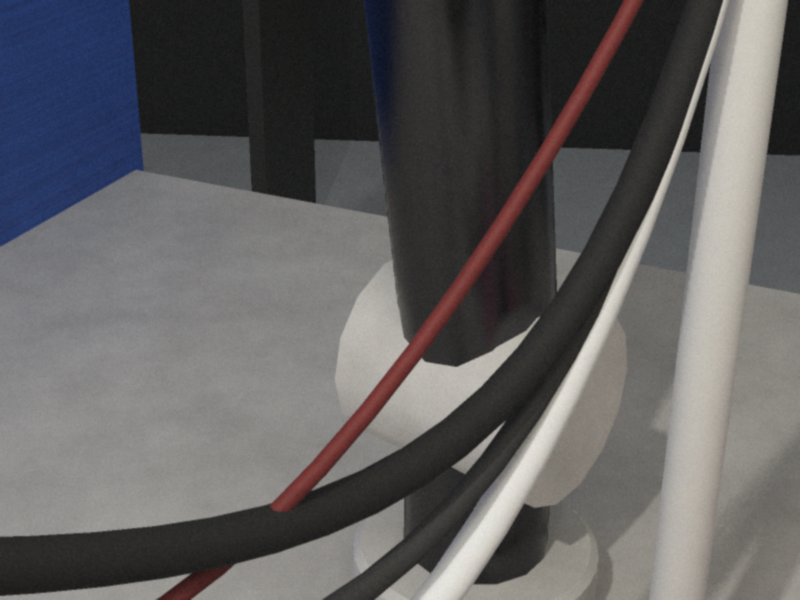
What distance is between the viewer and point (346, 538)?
0.726 meters

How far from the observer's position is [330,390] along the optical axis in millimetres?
867

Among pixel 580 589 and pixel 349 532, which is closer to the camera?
pixel 580 589

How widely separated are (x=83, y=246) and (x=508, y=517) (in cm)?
73.4

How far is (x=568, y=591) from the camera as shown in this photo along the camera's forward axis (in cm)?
63.4

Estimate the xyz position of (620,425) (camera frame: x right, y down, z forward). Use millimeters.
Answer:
(139, 79, 831)

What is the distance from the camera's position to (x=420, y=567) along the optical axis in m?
0.648

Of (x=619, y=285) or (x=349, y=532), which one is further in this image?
(x=349, y=532)

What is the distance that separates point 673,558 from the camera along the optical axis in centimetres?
50.1

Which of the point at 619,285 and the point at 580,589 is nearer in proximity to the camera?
the point at 619,285

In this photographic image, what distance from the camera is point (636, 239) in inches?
15.82

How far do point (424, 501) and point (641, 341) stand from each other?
0.345m

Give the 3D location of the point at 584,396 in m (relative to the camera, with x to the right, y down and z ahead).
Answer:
(0.084, 0.044, 0.601)

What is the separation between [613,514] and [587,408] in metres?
0.160

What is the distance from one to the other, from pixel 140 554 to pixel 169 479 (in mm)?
486

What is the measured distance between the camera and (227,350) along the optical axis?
0.914 metres

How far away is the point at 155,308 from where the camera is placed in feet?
3.184

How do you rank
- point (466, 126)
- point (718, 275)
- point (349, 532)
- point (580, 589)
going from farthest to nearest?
1. point (349, 532)
2. point (580, 589)
3. point (466, 126)
4. point (718, 275)

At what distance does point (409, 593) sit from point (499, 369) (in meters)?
0.272

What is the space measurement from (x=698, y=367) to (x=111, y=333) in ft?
1.855

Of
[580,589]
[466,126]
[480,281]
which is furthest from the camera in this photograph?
[580,589]

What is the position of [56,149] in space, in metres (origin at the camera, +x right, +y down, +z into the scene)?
(-0.288, -0.126, 1.107)

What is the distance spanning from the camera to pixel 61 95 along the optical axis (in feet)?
3.607
